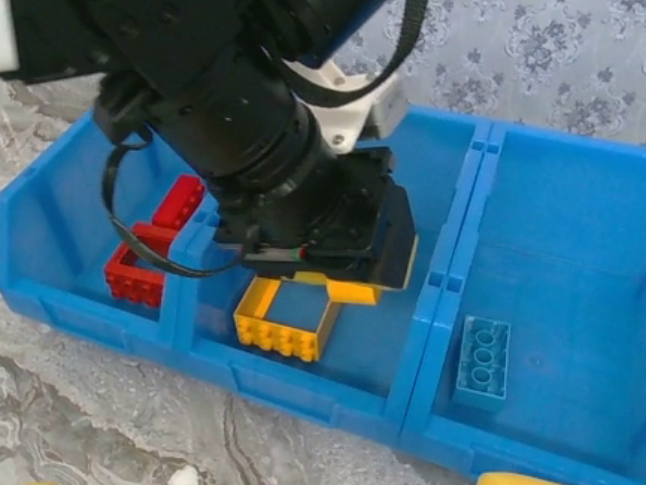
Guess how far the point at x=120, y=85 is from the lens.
roughly 0.215 meters

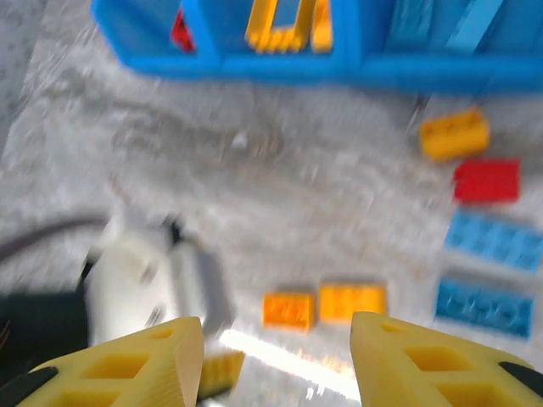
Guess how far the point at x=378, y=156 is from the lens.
roughly 0.325 meters

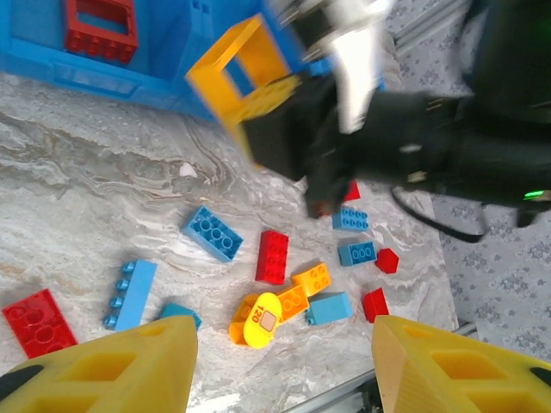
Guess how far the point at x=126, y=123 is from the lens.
roughly 0.362 meters

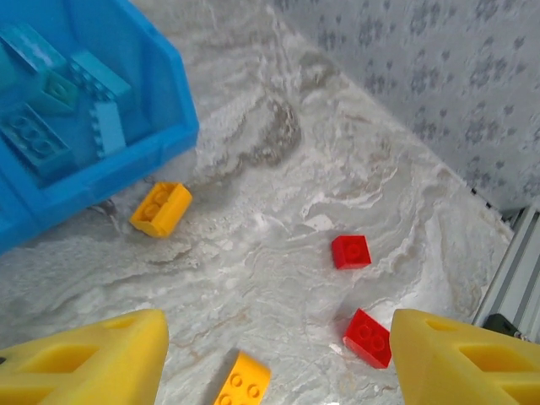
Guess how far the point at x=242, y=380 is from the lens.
roughly 0.258 meters

